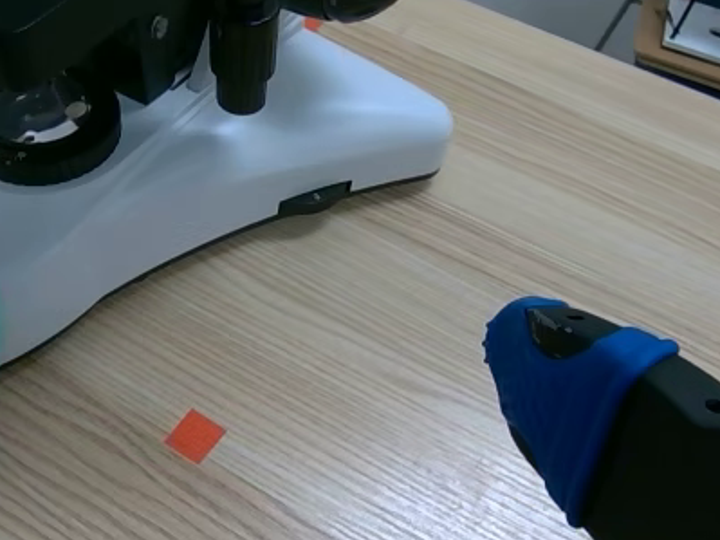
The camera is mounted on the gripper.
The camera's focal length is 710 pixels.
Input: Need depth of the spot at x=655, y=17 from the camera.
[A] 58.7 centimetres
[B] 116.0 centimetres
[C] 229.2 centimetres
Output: B
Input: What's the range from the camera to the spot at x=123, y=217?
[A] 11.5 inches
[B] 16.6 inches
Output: A
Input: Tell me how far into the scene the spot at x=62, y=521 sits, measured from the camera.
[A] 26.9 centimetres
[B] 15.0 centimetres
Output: A
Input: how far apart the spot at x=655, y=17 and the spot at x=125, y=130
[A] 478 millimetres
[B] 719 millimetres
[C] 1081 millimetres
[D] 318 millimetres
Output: C
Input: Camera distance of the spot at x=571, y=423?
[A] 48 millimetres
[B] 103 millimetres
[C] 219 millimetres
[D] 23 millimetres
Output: B
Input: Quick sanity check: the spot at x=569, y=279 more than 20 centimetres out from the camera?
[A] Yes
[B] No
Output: A
